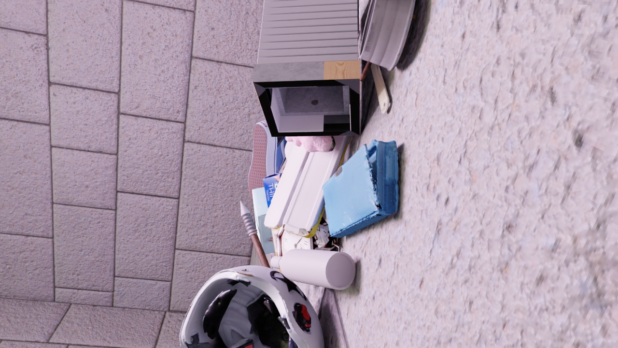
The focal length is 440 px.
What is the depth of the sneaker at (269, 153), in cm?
105.6
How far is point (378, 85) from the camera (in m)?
0.644
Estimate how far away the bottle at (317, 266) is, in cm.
69.3
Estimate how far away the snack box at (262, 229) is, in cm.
101.0
